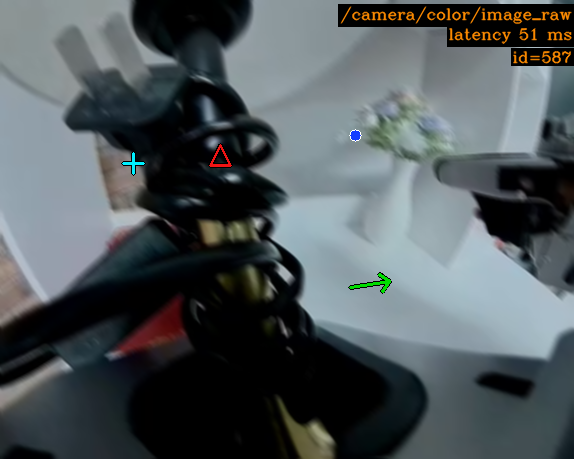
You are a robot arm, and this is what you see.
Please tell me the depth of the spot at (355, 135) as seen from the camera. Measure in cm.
Estimated at 69.7 centimetres.
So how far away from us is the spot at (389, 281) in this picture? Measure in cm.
38.7 centimetres or so.
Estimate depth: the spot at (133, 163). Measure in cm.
Somewhere near 45.5 centimetres.
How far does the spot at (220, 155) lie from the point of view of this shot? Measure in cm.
Estimated at 5.7 centimetres.
